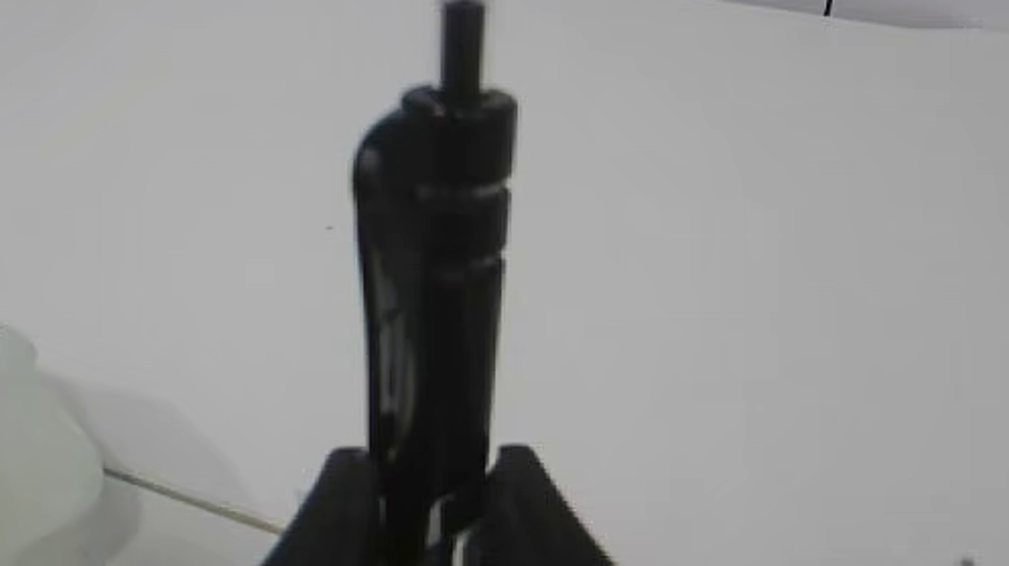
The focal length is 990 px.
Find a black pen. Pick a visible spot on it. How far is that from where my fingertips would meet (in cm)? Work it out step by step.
Where the fingertips would meet: at (424, 476), depth ≈ 12.1 cm
Black pen: at (433, 165), depth ≈ 9.2 cm
Forward = object depth − fingertip depth = 9.2 − 12.1 = -2.9 cm
Right of the fingertips ≈ 0.1 cm
Down from the fingertips ≈ -3.5 cm
Total distance = √(forward² + right² + down²) = √((-2.9)² + 0.1² + (-3.5)²) = 4.5 cm
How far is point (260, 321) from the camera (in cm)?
40.3
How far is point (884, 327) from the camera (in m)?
0.405
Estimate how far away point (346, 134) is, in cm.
54.0
